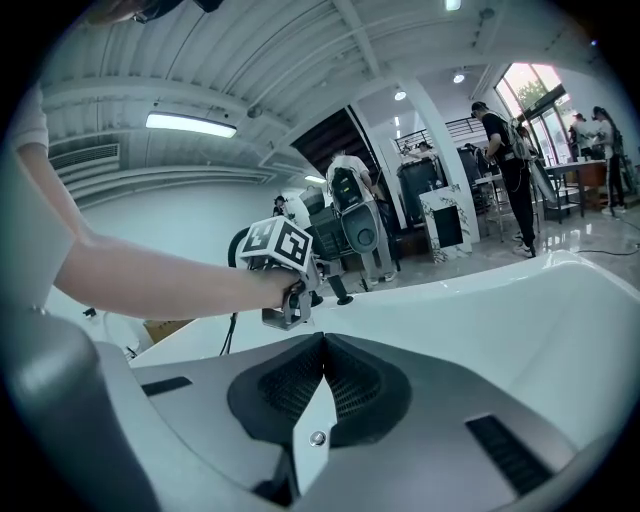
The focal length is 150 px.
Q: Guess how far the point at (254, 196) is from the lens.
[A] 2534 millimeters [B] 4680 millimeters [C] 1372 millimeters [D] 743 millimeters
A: [B]
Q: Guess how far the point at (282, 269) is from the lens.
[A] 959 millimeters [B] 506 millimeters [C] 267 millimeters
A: [C]
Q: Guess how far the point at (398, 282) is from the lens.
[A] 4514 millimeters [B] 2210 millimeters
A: [B]
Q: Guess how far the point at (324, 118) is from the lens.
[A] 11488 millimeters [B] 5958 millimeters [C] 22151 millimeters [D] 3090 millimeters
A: [D]
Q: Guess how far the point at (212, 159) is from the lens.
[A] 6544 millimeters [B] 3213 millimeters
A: [B]
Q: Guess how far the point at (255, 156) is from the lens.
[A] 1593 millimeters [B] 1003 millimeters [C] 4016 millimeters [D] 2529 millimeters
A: [C]
